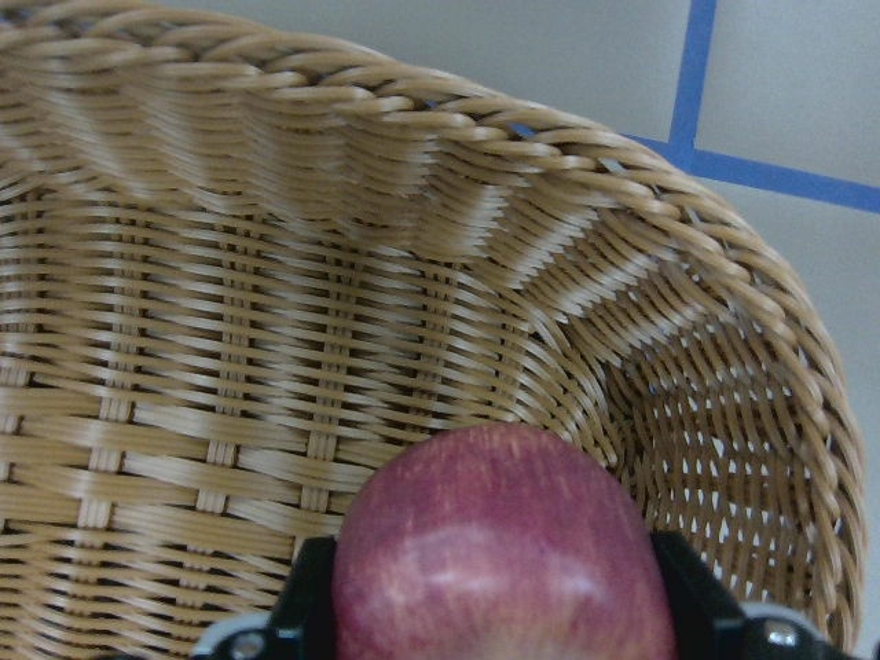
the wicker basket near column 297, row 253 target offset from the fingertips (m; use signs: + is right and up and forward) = (-0.059, +0.077, +0.055)
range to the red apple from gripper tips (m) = 0.021
